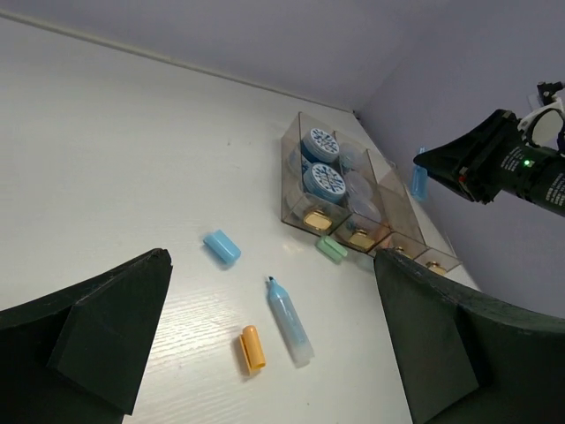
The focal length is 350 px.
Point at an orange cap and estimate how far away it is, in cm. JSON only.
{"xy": [252, 348], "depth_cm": 33.2}
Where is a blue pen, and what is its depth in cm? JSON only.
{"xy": [285, 314], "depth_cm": 38.6}
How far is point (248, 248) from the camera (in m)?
0.43
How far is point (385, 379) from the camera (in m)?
0.42
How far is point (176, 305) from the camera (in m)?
0.34
